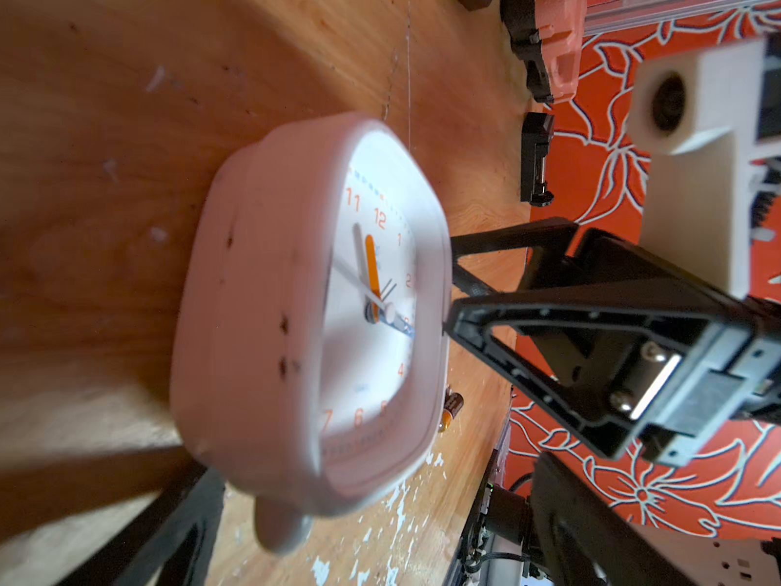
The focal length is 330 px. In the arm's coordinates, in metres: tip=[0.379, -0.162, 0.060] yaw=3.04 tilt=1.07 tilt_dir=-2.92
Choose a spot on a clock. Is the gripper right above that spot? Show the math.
Clock: at (296, 334)
Going straight down, the gripper lands at: (378, 469)
Error right in the image ≈ -0.031 m
Error up in the image ≈ 0.047 m
Image right, in the arm's axes = (cos(yaw), sin(yaw)) = (cos(3.04), sin(3.04)) = (-0.995, 0.101)
Image up, in the arm's axes = (-sin(yaw), cos(yaw)) = (-0.101, -0.995)
Move = error right × image right + error up × image up = -0.031 × (-0.995, 0.101) + 0.047 × (-0.101, -0.995) = (0.026, -0.050) m
Goal = tip + move = (0.379, -0.162) + (0.026, -0.050) = (0.405, -0.212) m
Distance to move = √(0.026² + (-0.050)²) = 0.056 m
Lined up (within 0.02 m)? 0.056 ≥ 0.02, so no
